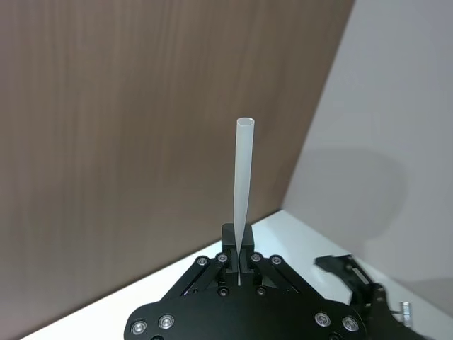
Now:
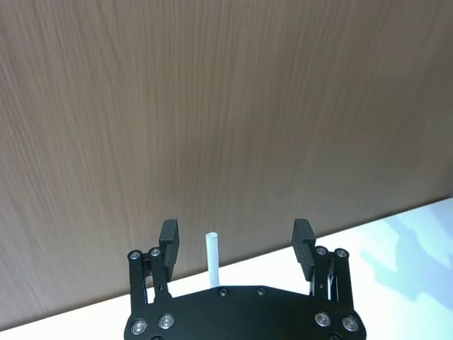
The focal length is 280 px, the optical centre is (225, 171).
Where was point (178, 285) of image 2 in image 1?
[36, 337]
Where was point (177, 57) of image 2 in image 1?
[17, 122]
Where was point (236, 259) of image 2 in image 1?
[102, 295]
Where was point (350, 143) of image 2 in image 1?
[191, 178]
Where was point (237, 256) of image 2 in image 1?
[103, 292]
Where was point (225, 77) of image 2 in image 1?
[68, 136]
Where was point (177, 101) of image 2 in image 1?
[20, 159]
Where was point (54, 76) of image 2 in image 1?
out of view
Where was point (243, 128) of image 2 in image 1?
[91, 176]
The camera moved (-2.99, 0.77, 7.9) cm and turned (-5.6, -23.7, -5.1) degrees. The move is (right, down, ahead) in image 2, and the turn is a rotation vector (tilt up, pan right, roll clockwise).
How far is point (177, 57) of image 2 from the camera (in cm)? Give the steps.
Match in image 1: (17, 122)
Lens distortion: small
Without the rotation = (17, 122) rotated by (5.6, 23.7, 5.1) degrees = (163, 93)
Parallax in y = 93 - 57 = 36 px
Pixels from centre = 93 - 171 = -78 px
Depth = (focal length · move down - pixels from centre · move ahead) / parallax = (280 · 0.77 - (-78) · 7.9) / 36 = (215.6 - (-616.2)) / 36 = 831.8 / 36 = 23.1 cm
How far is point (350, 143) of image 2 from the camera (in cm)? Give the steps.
Match in image 1: (191, 178)
Lens distortion: small
Without the rotation = (191, 178) rotated by (5.6, 23.7, 5.1) degrees = (310, 152)
Parallax in x = 310 - 350 = -40 px
Pixels from centre = 310 - 225 = 85 px
Depth = (focal length · move right - pixels from centre · move ahead) / parallax = (280 · (-2.99) - 85 · 7.9) / (-40) = (-837.2 - 671.5) / (-40) = -1508.7 / (-40) = 37.7 cm
